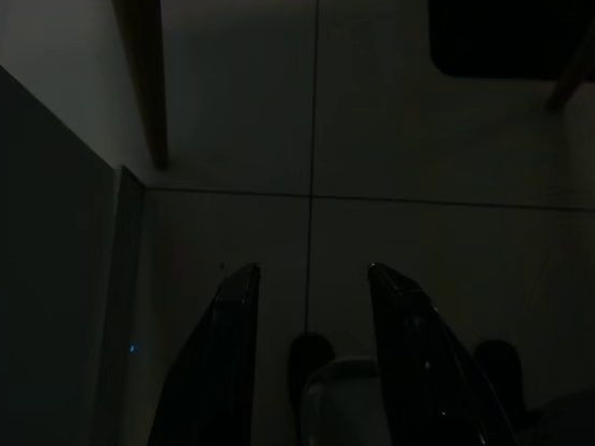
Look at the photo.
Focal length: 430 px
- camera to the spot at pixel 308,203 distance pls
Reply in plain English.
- The distance from the camera to the spot at pixel 308,203 is 67.2 cm.
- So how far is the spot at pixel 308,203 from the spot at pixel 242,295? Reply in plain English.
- As the crow flies, the spot at pixel 308,203 to the spot at pixel 242,295 is 58.2 cm.
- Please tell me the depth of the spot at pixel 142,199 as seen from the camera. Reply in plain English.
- The z-distance from the camera to the spot at pixel 142,199 is 65.4 cm.
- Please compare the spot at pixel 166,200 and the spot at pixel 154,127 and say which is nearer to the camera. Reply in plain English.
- Between the spot at pixel 154,127 and the spot at pixel 166,200, the nearer to the camera turns out to be the spot at pixel 154,127.
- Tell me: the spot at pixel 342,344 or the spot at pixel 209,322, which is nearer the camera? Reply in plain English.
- Looking at the spot at pixel 342,344 and the spot at pixel 209,322, the camera sits closer to the spot at pixel 209,322.
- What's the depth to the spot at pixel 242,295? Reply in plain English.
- The photo places the spot at pixel 242,295 at a depth of 9.2 cm.
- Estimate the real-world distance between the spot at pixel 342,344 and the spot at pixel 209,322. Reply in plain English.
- In the real scene, the spot at pixel 342,344 and the spot at pixel 209,322 are separated by 56.9 cm, point to point.
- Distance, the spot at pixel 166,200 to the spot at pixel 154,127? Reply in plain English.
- The actual distance between the spot at pixel 166,200 and the spot at pixel 154,127 is close to 13.8 cm.
